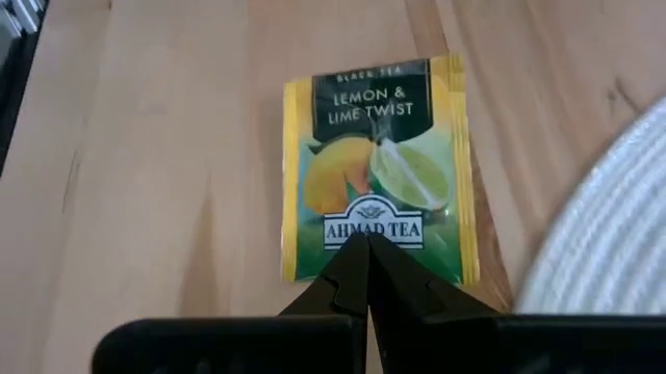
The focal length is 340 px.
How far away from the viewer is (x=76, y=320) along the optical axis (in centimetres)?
12.1

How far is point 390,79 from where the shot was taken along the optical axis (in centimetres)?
11.5

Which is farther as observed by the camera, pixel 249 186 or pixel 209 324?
pixel 249 186

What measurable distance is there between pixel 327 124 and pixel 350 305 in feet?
0.232

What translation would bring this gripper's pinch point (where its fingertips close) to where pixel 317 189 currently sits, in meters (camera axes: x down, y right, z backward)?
(-0.018, -0.018, 0.000)

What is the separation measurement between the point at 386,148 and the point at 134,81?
12.1 centimetres

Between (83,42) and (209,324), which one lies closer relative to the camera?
(209,324)

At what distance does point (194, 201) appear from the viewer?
0.124 metres

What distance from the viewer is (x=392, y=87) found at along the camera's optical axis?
11.5 centimetres

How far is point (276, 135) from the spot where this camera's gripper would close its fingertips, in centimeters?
5.3

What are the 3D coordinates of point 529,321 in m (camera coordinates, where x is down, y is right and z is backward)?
(0.014, 0.019, -0.034)

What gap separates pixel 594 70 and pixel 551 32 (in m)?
0.019

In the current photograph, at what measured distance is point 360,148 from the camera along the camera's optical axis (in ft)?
0.364

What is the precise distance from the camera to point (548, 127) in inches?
4.04

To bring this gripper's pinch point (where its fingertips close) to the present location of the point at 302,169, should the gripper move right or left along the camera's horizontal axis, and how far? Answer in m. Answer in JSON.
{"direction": "left", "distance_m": 0.023}

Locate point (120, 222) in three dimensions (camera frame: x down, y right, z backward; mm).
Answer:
(14, -85, -130)

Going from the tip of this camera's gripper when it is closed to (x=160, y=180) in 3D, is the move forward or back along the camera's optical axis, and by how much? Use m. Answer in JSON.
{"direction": "forward", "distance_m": 0.022}

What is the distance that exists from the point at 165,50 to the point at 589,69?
0.546ft

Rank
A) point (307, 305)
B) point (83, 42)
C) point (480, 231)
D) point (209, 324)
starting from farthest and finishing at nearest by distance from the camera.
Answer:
1. point (83, 42)
2. point (480, 231)
3. point (307, 305)
4. point (209, 324)

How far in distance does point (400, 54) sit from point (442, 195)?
5.6 centimetres

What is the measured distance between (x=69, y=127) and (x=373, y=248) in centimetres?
15.3

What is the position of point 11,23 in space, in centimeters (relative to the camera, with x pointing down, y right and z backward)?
(-9.2, -18.3, -18.6)

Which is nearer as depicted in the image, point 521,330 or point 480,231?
point 521,330

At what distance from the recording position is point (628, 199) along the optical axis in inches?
3.59

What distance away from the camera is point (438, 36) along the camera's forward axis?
120 millimetres

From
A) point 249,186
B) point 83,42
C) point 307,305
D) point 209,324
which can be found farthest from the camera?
point 83,42

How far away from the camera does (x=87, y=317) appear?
0.395ft
